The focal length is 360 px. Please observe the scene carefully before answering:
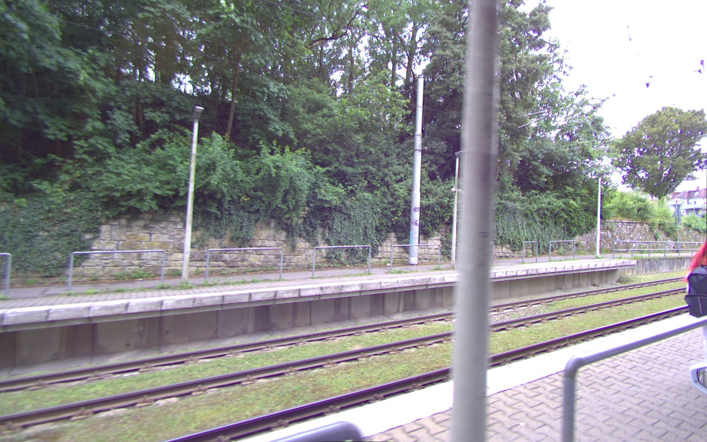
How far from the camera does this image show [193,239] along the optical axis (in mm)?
11170

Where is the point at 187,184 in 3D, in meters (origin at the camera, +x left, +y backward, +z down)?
(5.10, -10.95, -1.14)

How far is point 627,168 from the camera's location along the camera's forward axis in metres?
41.0

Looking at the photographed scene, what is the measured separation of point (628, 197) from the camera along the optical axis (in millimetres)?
26172

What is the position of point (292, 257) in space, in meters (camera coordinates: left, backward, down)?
(2.25, -12.75, 1.13)

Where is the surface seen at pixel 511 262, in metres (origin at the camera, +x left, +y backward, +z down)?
(-6.55, -15.31, 1.55)

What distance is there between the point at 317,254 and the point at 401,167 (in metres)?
5.83

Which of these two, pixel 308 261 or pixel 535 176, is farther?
pixel 535 176

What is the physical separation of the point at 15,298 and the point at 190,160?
16.9 ft

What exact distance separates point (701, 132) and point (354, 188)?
137 feet

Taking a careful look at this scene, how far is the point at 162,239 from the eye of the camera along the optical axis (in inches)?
423

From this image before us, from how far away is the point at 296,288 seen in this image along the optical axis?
8921 millimetres

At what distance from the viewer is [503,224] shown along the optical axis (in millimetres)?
18449

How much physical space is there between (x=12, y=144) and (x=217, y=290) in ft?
24.3

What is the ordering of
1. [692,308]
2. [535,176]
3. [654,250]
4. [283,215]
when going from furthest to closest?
1. [654,250]
2. [535,176]
3. [283,215]
4. [692,308]

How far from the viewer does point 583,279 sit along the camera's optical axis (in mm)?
16859

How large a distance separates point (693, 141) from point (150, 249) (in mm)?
50074

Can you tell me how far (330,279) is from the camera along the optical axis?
10380 mm

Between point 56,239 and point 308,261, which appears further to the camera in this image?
point 308,261

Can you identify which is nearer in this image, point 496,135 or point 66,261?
point 496,135

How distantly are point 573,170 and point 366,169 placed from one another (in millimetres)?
13945

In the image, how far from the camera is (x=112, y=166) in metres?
10.3

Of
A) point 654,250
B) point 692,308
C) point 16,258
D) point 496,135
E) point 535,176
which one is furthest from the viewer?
point 654,250
